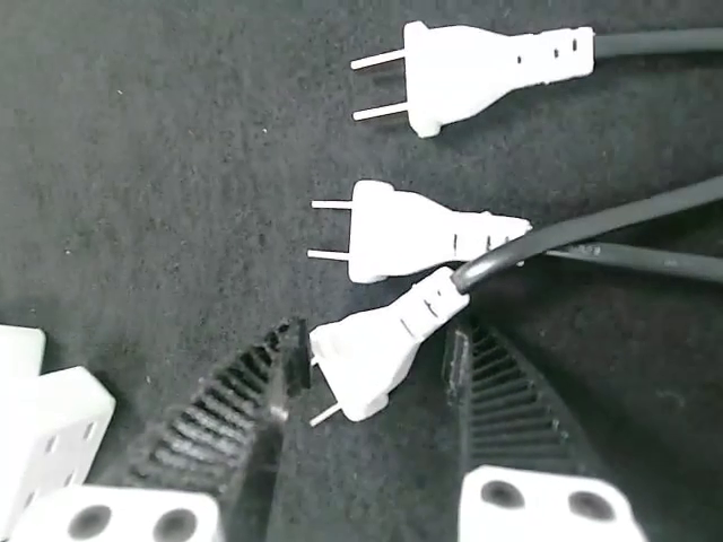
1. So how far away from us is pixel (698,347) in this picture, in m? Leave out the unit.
0.102
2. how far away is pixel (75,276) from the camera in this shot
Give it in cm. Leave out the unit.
18.2
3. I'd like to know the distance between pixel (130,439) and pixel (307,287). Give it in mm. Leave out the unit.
82
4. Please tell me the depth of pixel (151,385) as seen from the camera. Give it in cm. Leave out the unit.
16.4
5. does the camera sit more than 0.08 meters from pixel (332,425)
Yes.
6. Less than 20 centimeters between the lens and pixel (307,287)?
Yes.
